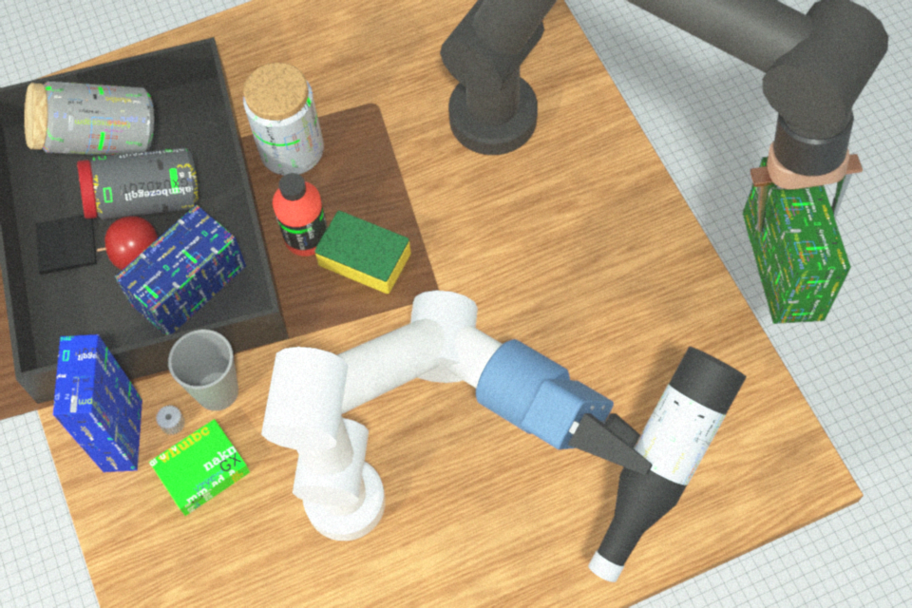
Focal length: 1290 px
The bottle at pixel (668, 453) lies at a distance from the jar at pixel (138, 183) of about 71 centimeters.
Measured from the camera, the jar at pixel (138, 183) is 152 centimeters away.
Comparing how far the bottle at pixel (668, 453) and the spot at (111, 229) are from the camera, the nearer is the bottle at pixel (668, 453).
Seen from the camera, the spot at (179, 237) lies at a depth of 151 centimeters.
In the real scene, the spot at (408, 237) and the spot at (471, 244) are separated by 8 centimeters, point to point.
